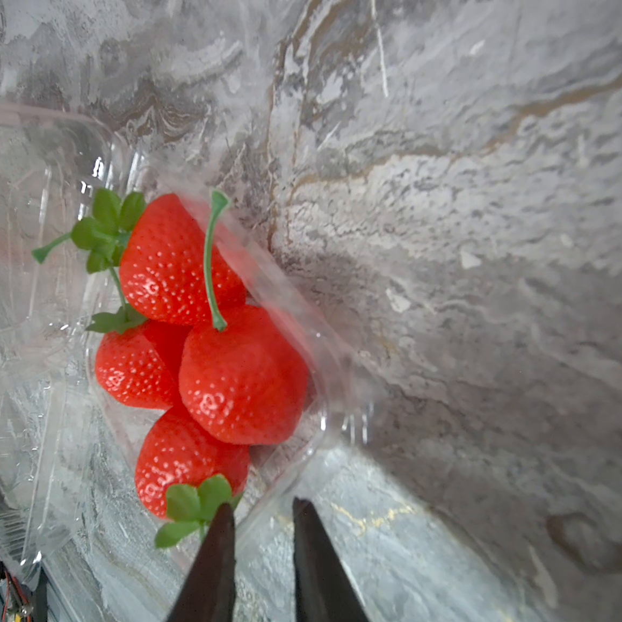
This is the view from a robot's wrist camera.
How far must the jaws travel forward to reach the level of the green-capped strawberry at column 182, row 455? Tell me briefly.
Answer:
Roughly 0.8 in ahead of the tips.
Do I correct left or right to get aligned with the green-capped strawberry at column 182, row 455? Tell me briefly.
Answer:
The green-capped strawberry at column 182, row 455? left.
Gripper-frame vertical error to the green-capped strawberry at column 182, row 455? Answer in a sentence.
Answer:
That's 0.1 in up, gripper frame.
